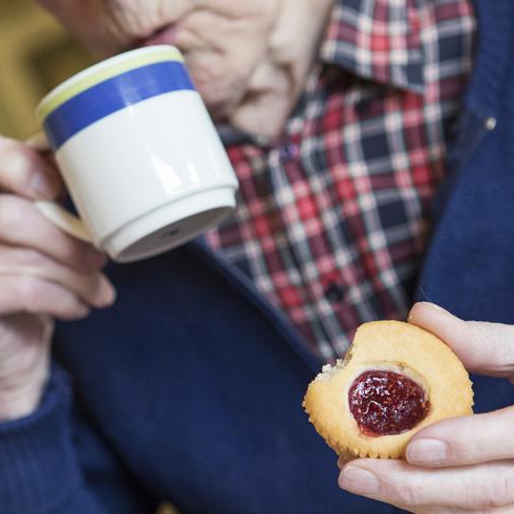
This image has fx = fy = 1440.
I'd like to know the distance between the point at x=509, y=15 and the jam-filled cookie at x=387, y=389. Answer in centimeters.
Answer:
34.4
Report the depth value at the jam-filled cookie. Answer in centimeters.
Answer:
58.2
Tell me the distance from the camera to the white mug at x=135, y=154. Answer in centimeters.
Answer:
68.9
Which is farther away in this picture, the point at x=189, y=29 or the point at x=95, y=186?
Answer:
point at x=189, y=29
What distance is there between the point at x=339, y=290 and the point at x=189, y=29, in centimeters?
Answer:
18.9
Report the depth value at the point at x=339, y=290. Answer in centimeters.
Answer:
88.8
